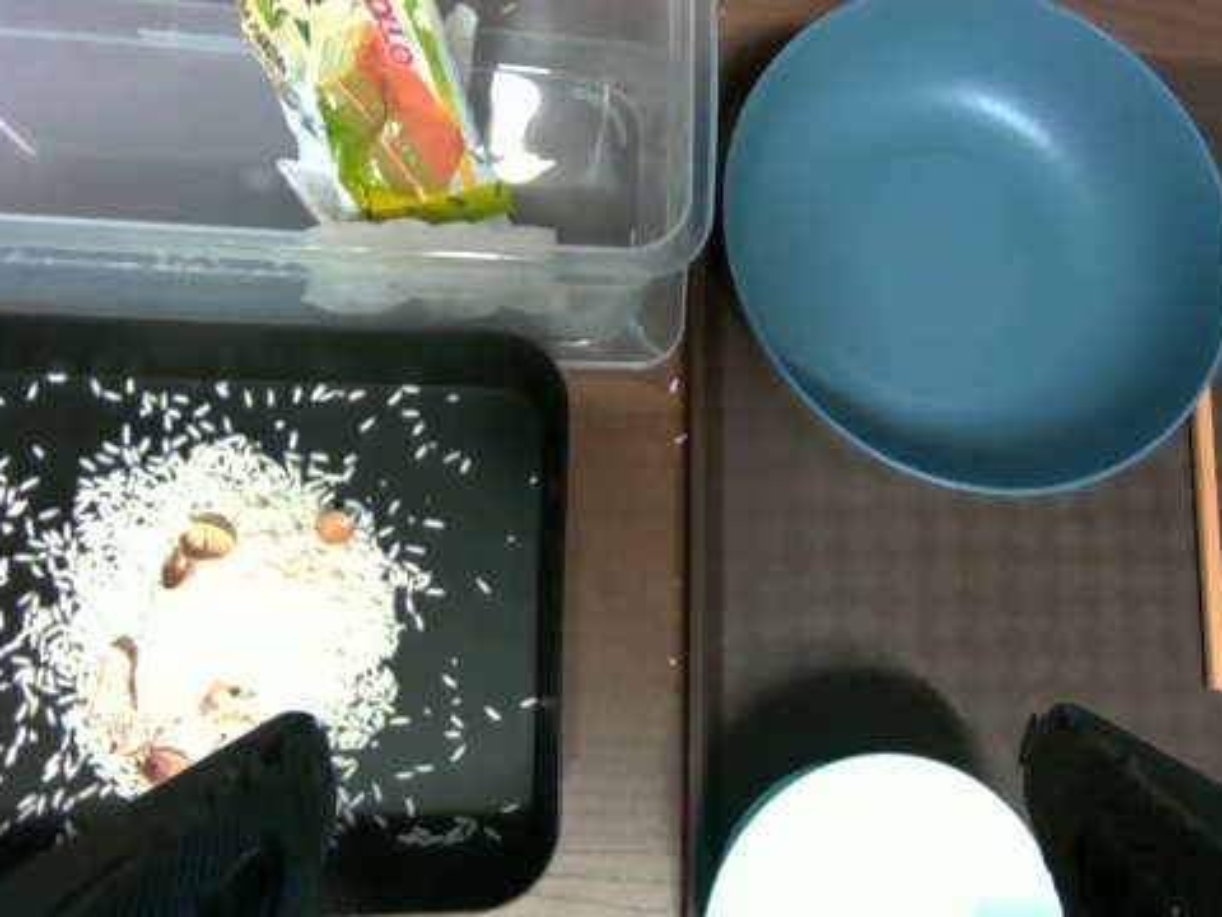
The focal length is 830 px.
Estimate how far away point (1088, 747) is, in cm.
8.4
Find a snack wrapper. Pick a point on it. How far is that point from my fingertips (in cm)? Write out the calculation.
Where the fingertips would meet: pixel (665, 752), depth ≈ 9.5 cm
Snack wrapper: pixel (357, 62), depth ≈ 25.2 cm
Ahead = object depth - fingertip depth = 25.2 - 9.5 = 15.7 cm
Right of the fingertips ≈ -9.6 cm
Down from the fingertips ≈ -15.6 cm
Distance = √(ahead² + right² + down²) = √(15.7² + (-9.6)² + (-15.6)²) = 24.1 cm
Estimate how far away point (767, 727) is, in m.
0.311
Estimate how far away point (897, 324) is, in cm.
34.4
